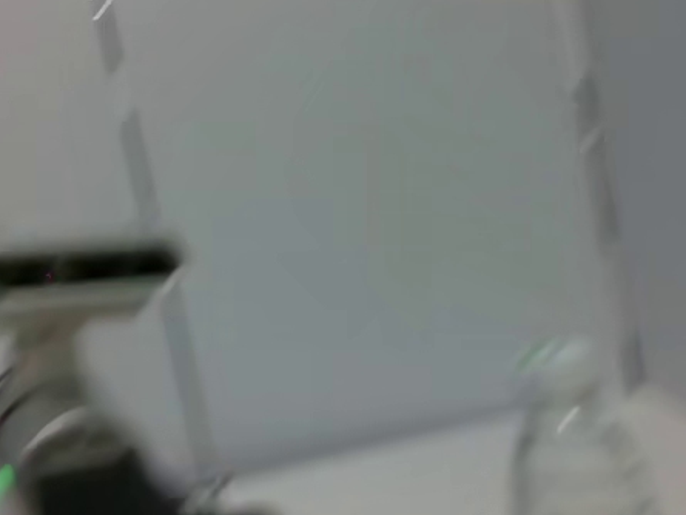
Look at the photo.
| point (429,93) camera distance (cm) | 82 |
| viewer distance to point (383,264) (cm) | 83 |
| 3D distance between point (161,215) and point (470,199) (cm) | 27 |
